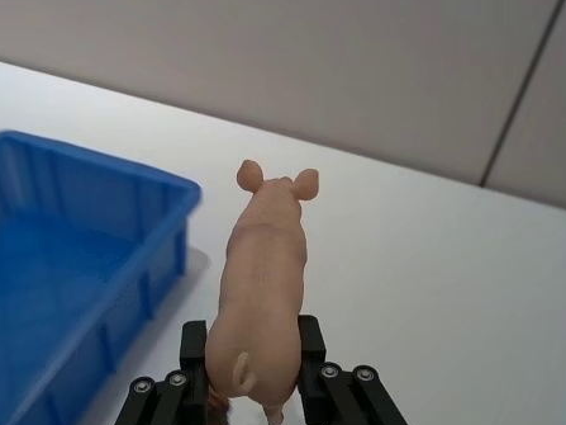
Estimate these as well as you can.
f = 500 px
Q1. What is the depth value of the surface at (43, 296)?
A1. about 33.6 centimetres

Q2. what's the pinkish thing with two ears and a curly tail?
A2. a toy pig

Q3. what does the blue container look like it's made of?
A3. it looks like it's made of plastic.

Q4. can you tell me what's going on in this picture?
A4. a black gripper is holding a pinkish toy pig over a white surface, with a blue bin off to the left.

Q5. Which of the two, the pig doll seen at (266, 274) or the surface at (403, 43), is further from the camera?
A5. the surface at (403, 43)

Q6. Checking: how far is the surface at (269, 249) from my camera right now?
A6. about 17.4 centimetres

